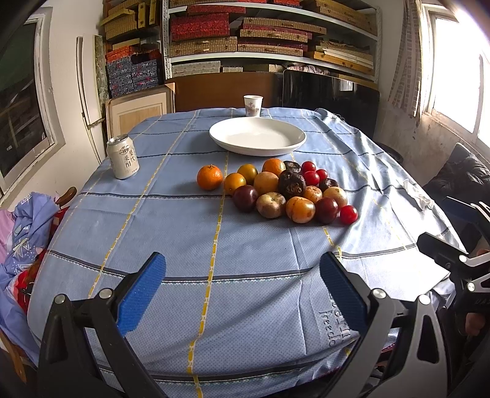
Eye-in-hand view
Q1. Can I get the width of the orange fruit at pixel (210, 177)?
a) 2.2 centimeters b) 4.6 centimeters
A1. b

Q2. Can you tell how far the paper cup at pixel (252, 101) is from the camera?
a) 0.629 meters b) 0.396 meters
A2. a

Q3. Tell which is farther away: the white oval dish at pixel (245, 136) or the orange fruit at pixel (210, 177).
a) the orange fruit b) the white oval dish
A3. b

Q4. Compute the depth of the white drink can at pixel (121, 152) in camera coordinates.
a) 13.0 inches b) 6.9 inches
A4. a

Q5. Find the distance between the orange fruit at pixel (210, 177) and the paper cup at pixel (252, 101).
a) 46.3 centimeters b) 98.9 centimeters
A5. a

